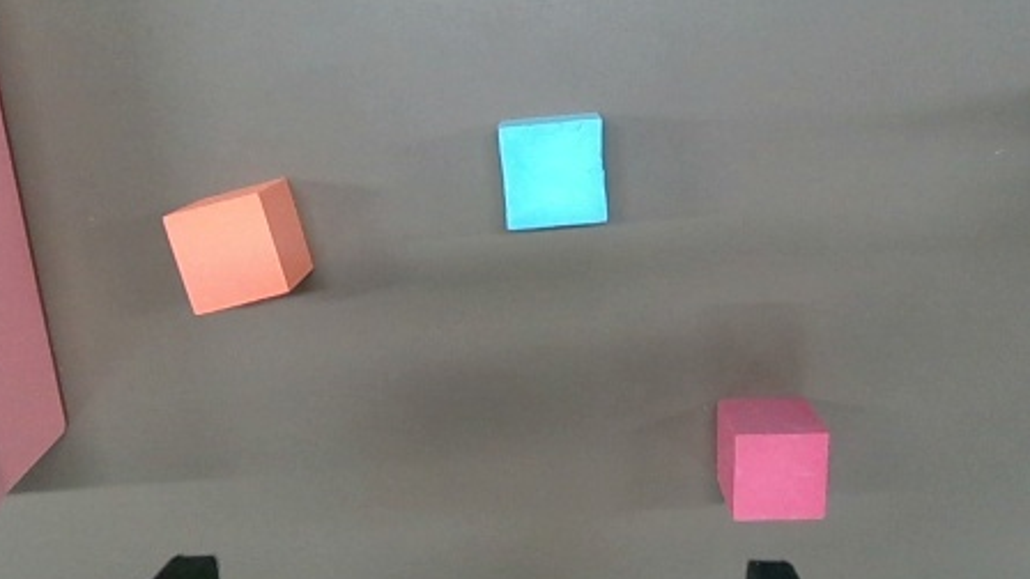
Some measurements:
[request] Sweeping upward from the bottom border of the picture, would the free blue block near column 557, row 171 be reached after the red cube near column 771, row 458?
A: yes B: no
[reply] A
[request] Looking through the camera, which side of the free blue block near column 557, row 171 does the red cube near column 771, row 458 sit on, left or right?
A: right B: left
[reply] A
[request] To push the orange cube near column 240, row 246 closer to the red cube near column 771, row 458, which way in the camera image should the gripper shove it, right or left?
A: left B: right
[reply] B
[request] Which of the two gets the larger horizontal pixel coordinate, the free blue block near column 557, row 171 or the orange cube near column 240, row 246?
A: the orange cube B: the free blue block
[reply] B
